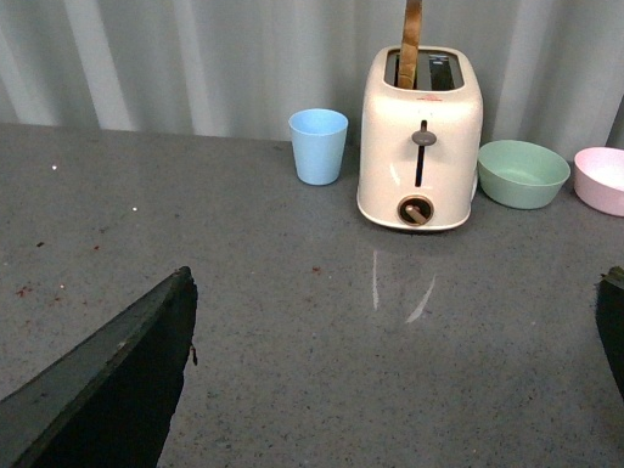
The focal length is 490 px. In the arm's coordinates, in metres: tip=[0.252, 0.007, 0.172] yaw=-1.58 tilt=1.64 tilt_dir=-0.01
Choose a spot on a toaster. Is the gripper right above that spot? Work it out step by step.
Toaster: pixel (420, 136)
Going straight down, the gripper lands: below the image
Gap right in the image ≈ 0.062 m
Gap up in the image ≈ 0.368 m
Image right, in the arm's axes = (cos(yaw), sin(yaw)) = (cos(-1.58), sin(-1.58)) = (-0.009, -1.000)
Image up, in the arm's axes = (-sin(yaw), cos(yaw)) = (1.000, -0.009)
Move = gap right * image right + gap up * image up = 0.062 * (-0.009, -1.000) + 0.368 * (1.000, -0.009) = (0.367, -0.065) m
Goal = tip + move = (0.252, 0.007) + (0.367, -0.065) = (0.619, -0.058) m
Length of the move = sqrt(0.367^2 + (-0.065)^2) = 0.373 m
Lined up (within 0.02 m)? 0.373 >= 0.02, so no
